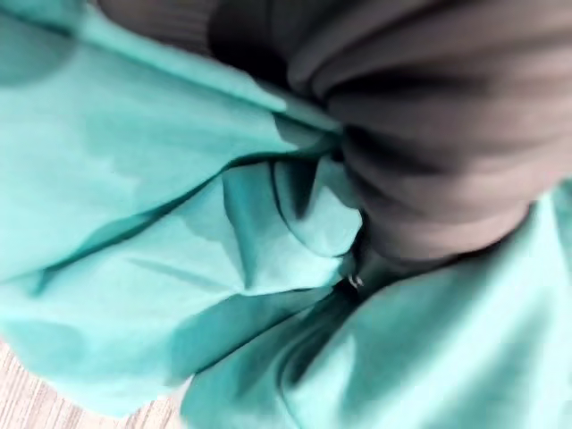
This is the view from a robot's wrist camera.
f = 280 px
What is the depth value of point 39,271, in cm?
8 cm
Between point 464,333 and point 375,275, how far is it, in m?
0.03 m
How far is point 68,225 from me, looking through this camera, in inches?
3 in
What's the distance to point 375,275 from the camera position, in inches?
3 in
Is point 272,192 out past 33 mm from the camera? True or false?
True
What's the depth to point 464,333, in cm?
7 cm
